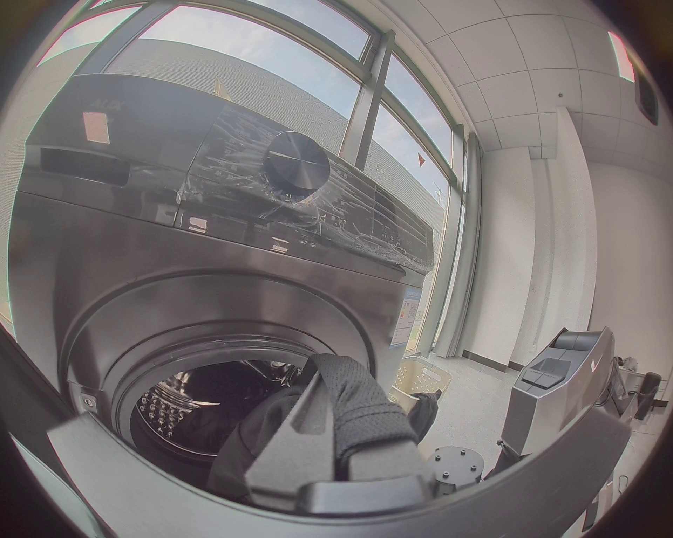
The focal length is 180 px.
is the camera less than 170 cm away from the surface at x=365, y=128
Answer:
yes
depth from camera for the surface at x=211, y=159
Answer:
10.7 cm
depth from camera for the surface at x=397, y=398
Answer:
54.1 cm
